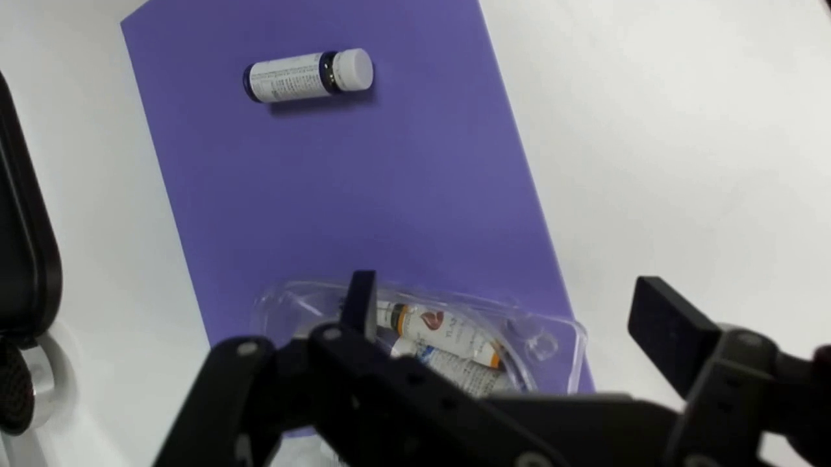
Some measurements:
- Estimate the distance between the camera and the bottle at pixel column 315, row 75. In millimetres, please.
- 266 mm
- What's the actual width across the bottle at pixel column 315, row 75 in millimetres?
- 23 mm
